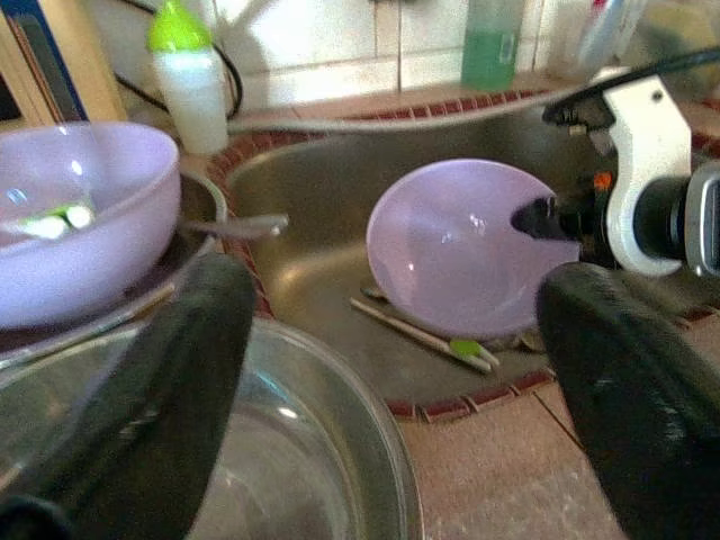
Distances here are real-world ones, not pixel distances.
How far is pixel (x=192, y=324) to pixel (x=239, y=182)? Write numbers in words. Thirty-two centimetres
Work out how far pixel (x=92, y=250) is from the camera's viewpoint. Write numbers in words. Seventeen centimetres
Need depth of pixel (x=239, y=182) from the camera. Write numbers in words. Thirty-eight centimetres
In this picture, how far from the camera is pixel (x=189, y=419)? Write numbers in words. Seven centimetres
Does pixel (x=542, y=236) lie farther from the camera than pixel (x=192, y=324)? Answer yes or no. Yes
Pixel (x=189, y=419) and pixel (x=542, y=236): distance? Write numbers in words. Twenty-eight centimetres
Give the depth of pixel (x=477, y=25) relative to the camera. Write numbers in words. Forty-eight centimetres
